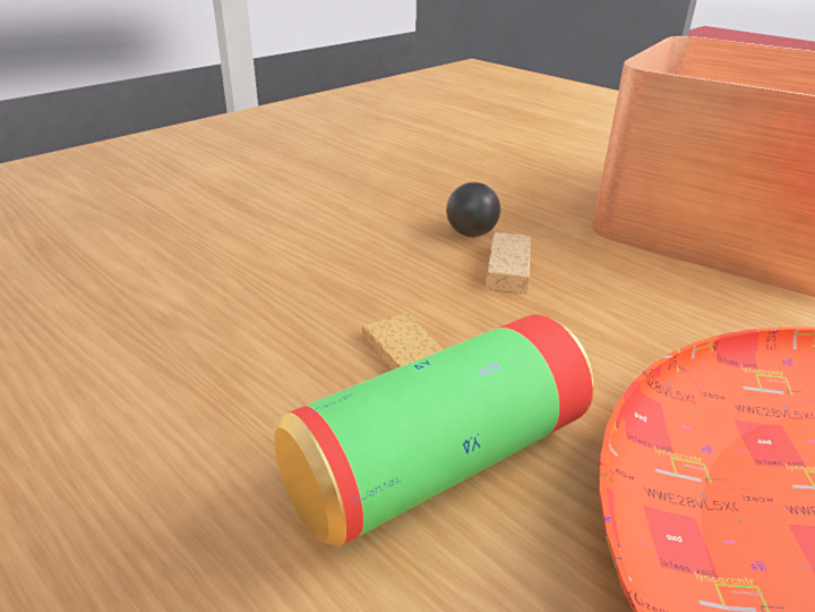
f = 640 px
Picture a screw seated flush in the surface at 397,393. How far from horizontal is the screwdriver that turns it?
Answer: 85 deg.
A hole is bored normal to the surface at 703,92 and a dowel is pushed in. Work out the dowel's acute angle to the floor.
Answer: 0 deg.
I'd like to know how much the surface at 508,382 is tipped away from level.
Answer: 37 deg.
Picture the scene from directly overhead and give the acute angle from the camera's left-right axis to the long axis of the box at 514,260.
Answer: 79 deg.
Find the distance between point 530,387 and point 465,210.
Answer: 212 mm.
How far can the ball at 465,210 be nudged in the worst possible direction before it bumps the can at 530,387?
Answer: 151 mm.
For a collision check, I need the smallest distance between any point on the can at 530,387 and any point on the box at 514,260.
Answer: 90 mm.
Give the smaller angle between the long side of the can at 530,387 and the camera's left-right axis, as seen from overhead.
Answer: 34 deg.
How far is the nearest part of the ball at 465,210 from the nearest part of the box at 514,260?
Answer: 7 mm.
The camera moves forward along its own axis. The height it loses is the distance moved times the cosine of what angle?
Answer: 57 deg.
